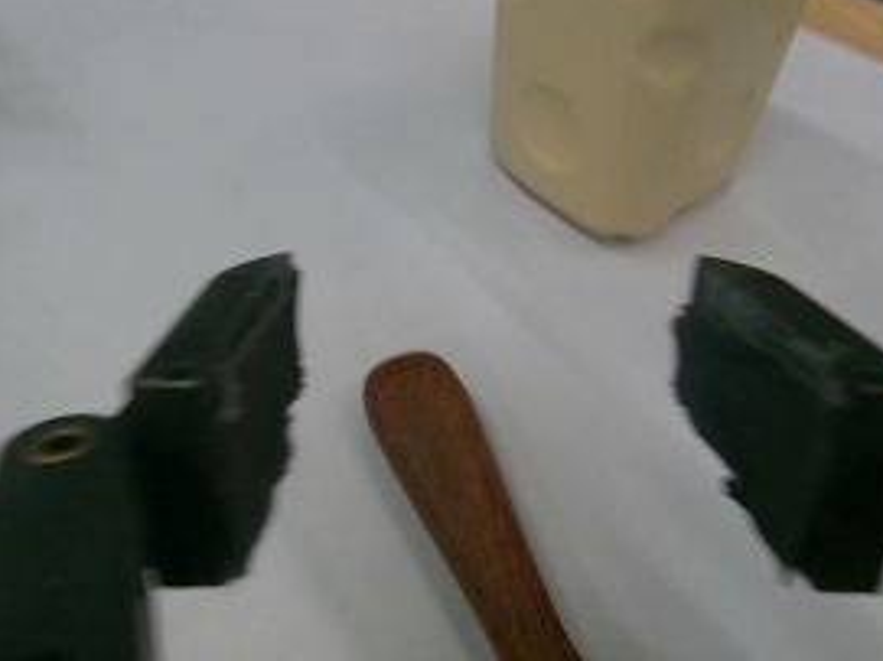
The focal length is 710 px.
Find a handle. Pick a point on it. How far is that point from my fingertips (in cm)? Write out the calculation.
Where the fingertips would meet: at (475, 310), depth ≈ 11.2 cm
Handle: at (428, 428), depth ≈ 20.1 cm
Ahead = object depth - fingertip depth = 20.1 - 11.2 = 8.9 cm
Right of the fingertips ≈ -0.6 cm
Down from the fingertips ≈ 3.9 cm
Distance = √(ahead² + right² + down²) = √(8.9² + (-0.6)² + 3.9²) = 9.7 cm
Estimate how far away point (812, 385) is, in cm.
7.2
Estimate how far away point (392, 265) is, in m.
0.264
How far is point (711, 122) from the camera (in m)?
0.234
